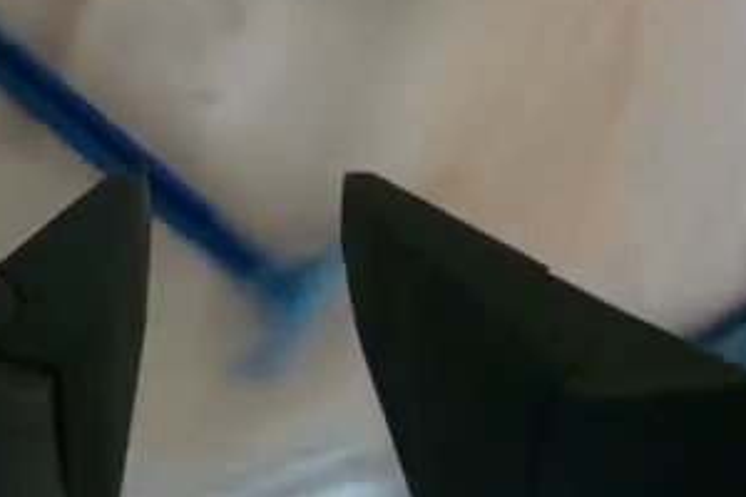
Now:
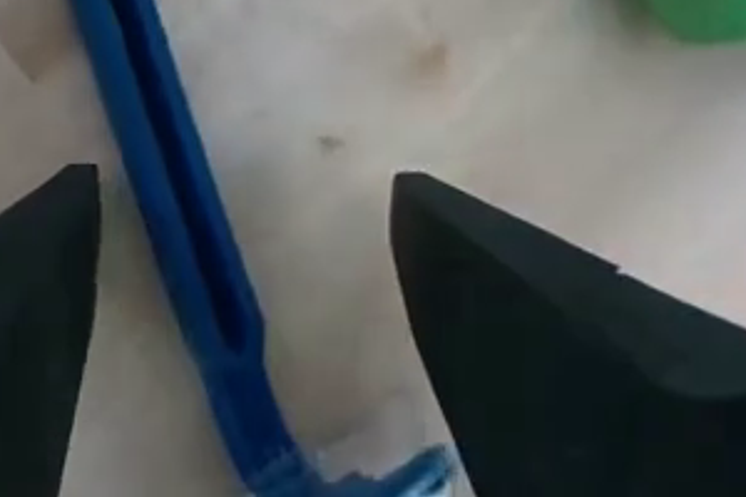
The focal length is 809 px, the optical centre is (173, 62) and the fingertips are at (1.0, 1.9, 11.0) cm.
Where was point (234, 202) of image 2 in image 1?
[168, 151]
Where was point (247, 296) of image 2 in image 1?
[198, 199]
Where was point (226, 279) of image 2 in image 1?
[182, 198]
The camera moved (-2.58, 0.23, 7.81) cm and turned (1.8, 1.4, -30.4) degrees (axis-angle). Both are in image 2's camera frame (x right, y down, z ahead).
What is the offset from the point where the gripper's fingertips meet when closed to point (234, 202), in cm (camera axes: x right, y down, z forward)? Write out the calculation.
In image 1: (168, 151)
Lens distortion: small
With the camera's turn undone = (168, 151) rotated by (-1.8, -1.4, 30.4) degrees = (98, 156)
Shift in x = 98 − 234 = -136 px
Pixels from centre = 98 − 173 = -75 px
Depth = (focal length × move right − pixels from centre × move ahead) ÷ shift = (809 × (-2.58) − (-75) × 7.81) ÷ (-136) = (-2087.22 − (-585.75)) ÷ (-136) = -1501.47 ÷ (-136) = 11.0 cm
Right of the camera = (x − centre x) × depth ÷ focal length = (234 − 173) × 11.0 ÷ 809 = 0.8 cm
Down from the camera = (y − centre y) × depth ÷ focal length = (202 − 62) × 11.0 ÷ 809 = 1.9 cm
From the fingertips = (right, down, depth) − fingertips = (0.8, 1.9, 11.0) − (1.0, 1.9, 11.0) = (-0.2, 0.0, 0.0) cm
Between the fingers? yes
